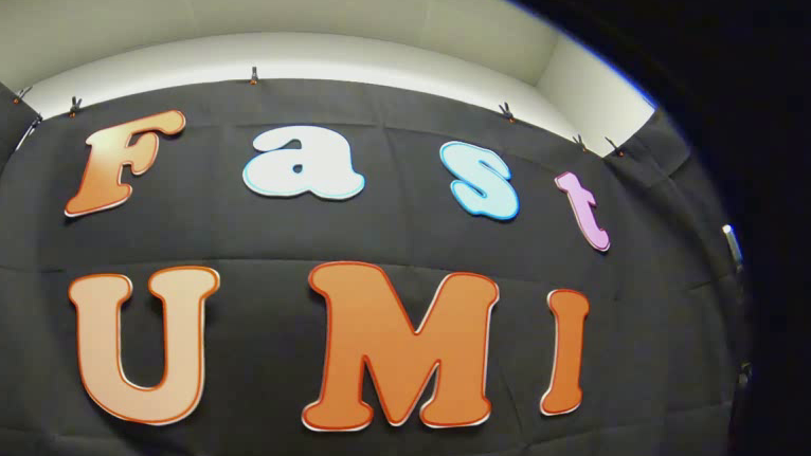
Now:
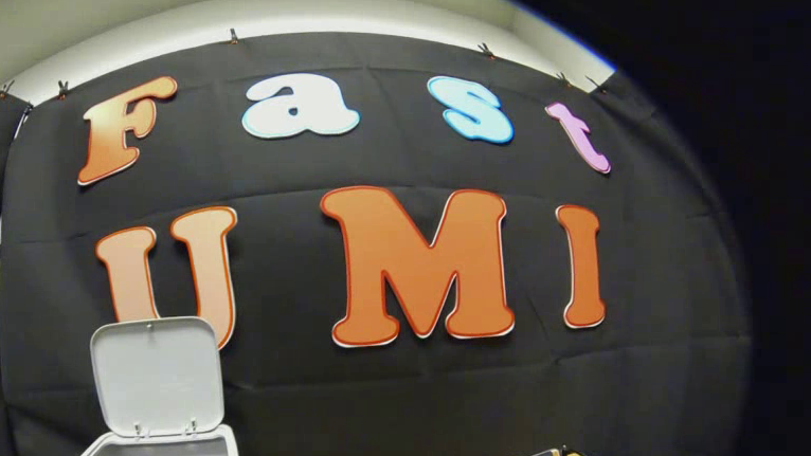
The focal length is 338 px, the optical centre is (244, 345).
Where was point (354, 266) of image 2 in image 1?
[334, 348]
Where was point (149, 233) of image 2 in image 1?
[126, 283]
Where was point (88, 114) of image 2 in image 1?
[91, 139]
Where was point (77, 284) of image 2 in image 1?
[44, 322]
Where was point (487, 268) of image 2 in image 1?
[471, 358]
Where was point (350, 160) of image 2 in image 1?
[348, 230]
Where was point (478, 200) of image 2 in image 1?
[471, 285]
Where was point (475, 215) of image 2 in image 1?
[467, 301]
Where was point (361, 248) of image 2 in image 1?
[344, 329]
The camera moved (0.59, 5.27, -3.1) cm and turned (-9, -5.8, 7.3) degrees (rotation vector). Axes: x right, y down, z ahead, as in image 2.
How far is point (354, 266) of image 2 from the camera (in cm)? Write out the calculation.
Same point in image 1: (334, 348)
Lens distortion: too large to triangulate
Depth ≈ 57.5 cm
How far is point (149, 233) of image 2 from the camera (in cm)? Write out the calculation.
Same point in image 1: (126, 283)
Lens distortion: too large to triangulate
Depth ≈ 67.0 cm
